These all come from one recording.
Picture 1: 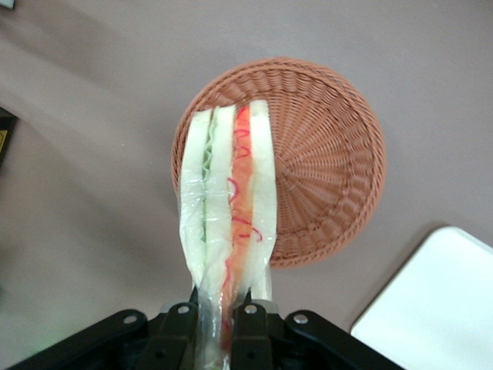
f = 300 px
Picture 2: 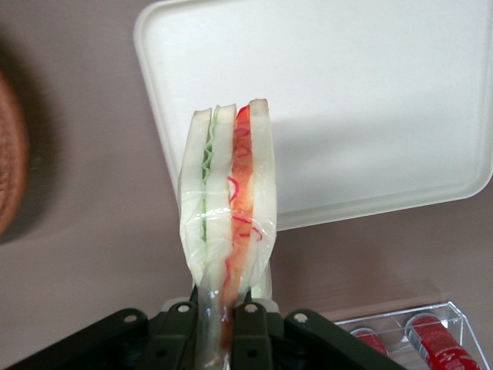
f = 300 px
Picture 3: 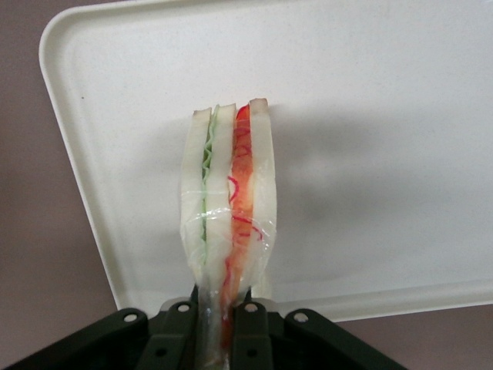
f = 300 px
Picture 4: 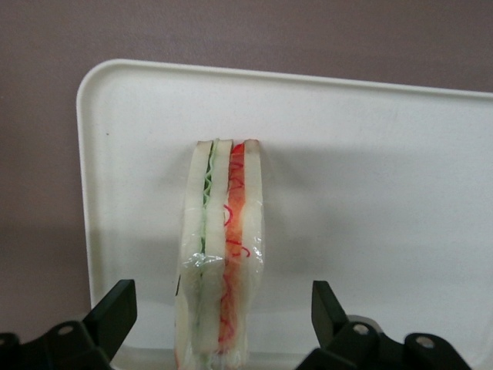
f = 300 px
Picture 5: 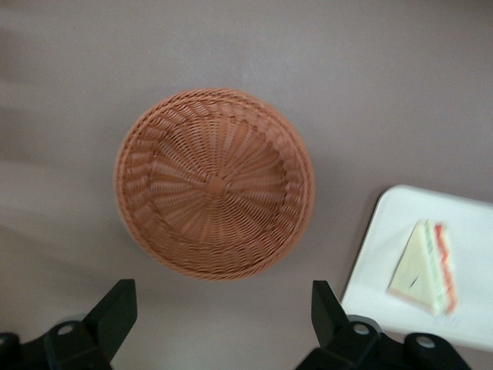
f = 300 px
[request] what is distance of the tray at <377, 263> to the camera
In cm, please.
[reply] 52.7
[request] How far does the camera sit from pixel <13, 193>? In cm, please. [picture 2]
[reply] 29.5
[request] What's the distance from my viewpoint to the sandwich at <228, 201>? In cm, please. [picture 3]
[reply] 14.6
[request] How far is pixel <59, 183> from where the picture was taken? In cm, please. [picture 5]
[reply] 49.4
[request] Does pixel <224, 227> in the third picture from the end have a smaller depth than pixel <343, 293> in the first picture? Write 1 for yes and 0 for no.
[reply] 1
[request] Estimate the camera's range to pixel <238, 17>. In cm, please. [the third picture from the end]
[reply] 19.8
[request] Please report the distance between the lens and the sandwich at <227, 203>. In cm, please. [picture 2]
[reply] 14.5
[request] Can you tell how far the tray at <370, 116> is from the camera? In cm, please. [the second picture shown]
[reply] 34.0
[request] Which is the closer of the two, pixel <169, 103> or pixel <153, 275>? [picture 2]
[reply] pixel <169, 103>
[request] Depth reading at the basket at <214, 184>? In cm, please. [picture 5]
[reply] 47.4
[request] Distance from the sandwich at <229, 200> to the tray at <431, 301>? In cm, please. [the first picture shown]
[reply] 50.7
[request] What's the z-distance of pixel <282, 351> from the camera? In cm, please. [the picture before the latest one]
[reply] 28.4
